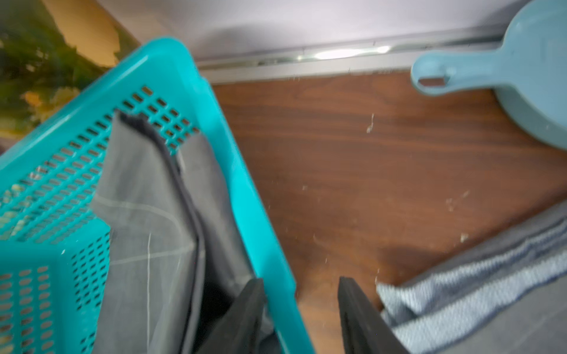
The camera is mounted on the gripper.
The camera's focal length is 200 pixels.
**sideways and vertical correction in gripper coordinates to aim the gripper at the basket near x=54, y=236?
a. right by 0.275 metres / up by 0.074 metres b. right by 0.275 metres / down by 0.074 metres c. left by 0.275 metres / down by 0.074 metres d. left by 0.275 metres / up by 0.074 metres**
c

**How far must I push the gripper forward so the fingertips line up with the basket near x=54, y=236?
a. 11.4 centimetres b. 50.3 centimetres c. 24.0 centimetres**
a

